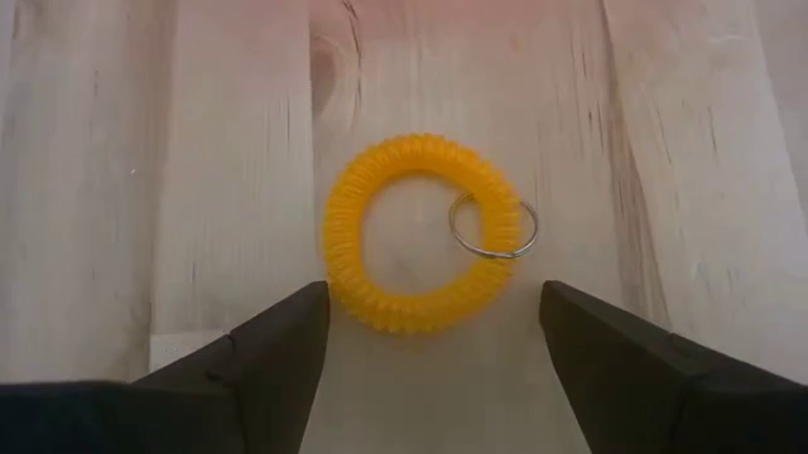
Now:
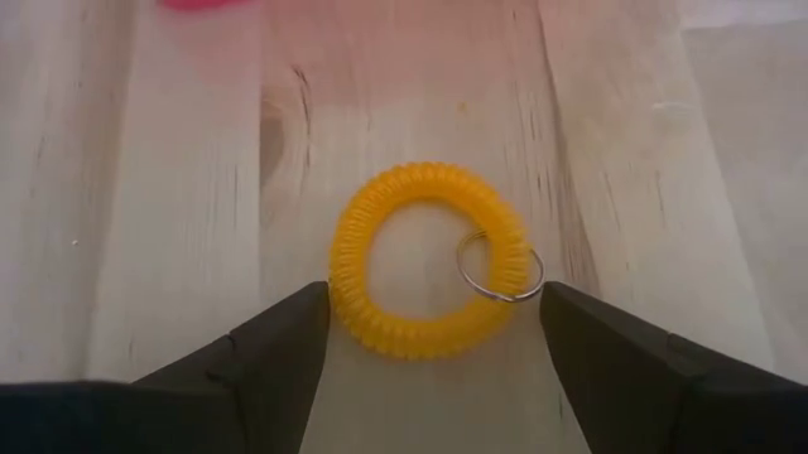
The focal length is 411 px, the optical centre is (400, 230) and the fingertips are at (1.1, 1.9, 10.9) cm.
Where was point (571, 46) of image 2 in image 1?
out of view
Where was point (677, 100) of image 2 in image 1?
[733, 33]
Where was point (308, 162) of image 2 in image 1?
[360, 96]
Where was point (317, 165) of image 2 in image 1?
[369, 100]
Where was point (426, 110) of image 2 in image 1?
[477, 46]
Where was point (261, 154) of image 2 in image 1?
[313, 90]
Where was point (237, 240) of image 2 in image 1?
[292, 176]
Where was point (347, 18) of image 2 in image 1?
out of view
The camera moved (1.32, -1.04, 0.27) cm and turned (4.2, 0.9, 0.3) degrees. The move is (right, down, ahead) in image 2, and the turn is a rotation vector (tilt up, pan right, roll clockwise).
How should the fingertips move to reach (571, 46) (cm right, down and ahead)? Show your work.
Match in image 1: out of view, so can't triangulate
Estimated depth ≈ 13.4 cm
Right of the camera = (x − centre x) × depth ÷ focal length = (571 − 400) × 13.4 ÷ 411 = 5.6 cm
Down from the camera = (y − centre y) × depth ÷ focal length = (46 − 230) × 13.4 ÷ 411 = -6.0 cm
From the fingertips = (right, down, depth) − fingertips = (5.6, -6.0, 13.4) − (1.1, 1.9, 10.9) = (4.5, -7.9, 2.5) cm
Between the fingers? no
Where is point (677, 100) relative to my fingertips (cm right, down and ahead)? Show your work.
Match in image 1: (733, 33)
Lens distortion: small
With the camera's turn undone = (733, 33) rotated by (-4.2, -0.9, -0.3) degrees = (711, 69)
Shift in x = 711 − 677 = 34 px
Pixels from centre = 711 − 400 = 311 px
Depth = (focal length × move right − pixels from centre × move ahead) ÷ shift = (411 × 1.32 − 311 × 0.27) ÷ 34 = (542.52 − 83.97) ÷ 34 = 458.55 ÷ 34 = 13.5 cm
Right of the camera = (x − centre x) × depth ÷ focal length = (677 − 400) × 13.5 ÷ 411 = 9.1 cm
Down from the camera = (y − centre y) × depth ÷ focal length = (100 − 230) × 13.5 ÷ 411 = -4.3 cm
From the fingertips = (right, down, depth) − fingertips = (9.1, -4.3, 13.5) − (1.1, 1.9, 10.9) = (8.0, -6.2, 2.6) cm
Between the fingers? no
